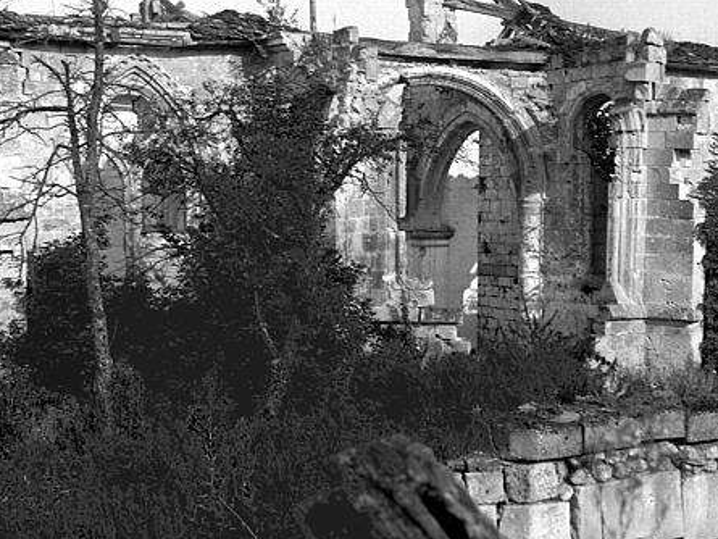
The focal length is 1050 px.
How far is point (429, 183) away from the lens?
18.0 metres

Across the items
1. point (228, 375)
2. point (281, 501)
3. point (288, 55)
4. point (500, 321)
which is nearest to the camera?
point (281, 501)

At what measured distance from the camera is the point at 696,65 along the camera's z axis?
55.8ft

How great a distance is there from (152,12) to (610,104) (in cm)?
857

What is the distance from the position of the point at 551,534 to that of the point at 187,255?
5.33 meters

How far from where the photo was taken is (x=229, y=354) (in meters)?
9.53

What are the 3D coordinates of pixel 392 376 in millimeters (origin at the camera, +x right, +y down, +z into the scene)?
(327, 1030, 10083)

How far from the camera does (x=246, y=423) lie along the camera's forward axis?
8208mm

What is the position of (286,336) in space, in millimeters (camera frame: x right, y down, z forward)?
(-651, 600, 9426)

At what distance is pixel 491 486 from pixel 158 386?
4265 mm

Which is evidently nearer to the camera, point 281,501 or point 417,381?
point 281,501

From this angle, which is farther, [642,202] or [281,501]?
[642,202]

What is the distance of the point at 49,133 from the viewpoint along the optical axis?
12.7 metres

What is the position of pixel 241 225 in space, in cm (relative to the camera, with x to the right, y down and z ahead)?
(-106, -40, 947)

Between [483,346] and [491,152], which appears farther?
[491,152]

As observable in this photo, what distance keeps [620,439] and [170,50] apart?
8883mm

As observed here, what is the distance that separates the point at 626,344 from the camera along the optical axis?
528 inches

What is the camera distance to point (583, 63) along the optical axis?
14.8 meters

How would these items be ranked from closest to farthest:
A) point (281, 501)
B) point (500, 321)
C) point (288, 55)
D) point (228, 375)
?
point (281, 501)
point (228, 375)
point (288, 55)
point (500, 321)

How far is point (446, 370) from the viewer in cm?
1073

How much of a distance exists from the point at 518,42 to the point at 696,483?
1036 centimetres

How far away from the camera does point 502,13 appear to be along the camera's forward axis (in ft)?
61.5

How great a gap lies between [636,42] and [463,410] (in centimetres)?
673
